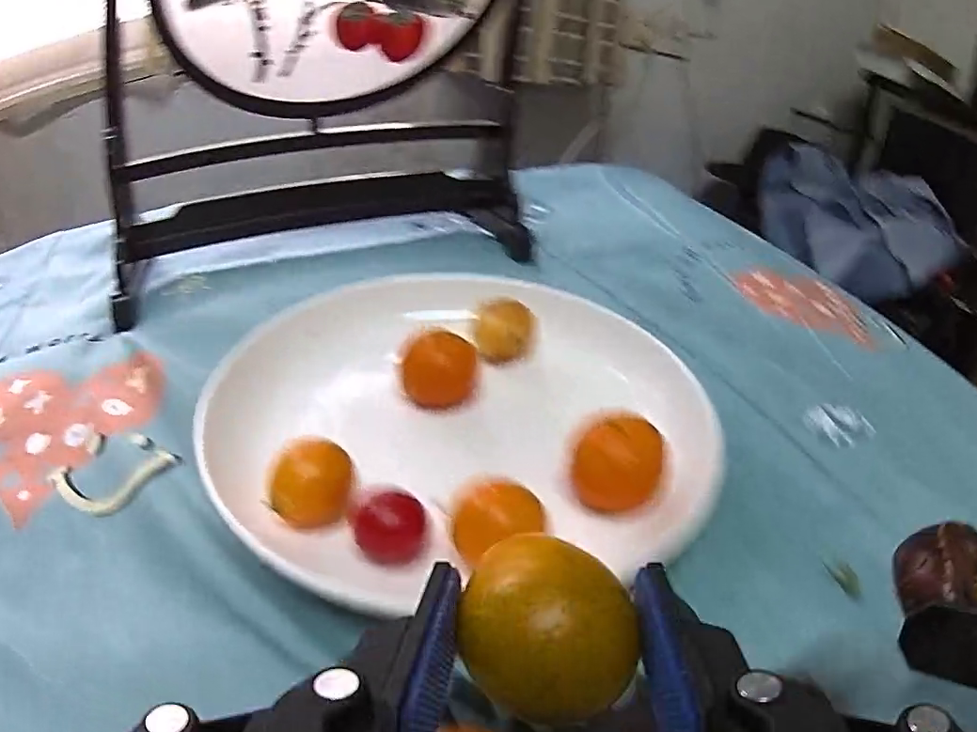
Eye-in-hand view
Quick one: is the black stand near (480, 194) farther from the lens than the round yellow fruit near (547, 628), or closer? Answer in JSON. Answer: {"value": "farther"}
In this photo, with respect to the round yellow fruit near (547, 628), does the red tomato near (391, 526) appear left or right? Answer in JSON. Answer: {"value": "left"}
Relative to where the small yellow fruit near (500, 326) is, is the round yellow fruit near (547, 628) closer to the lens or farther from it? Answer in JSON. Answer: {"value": "closer"}
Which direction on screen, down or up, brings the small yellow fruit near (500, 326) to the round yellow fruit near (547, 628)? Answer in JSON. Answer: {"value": "down"}
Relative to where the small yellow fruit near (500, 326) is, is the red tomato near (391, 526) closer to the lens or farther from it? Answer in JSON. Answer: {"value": "closer"}
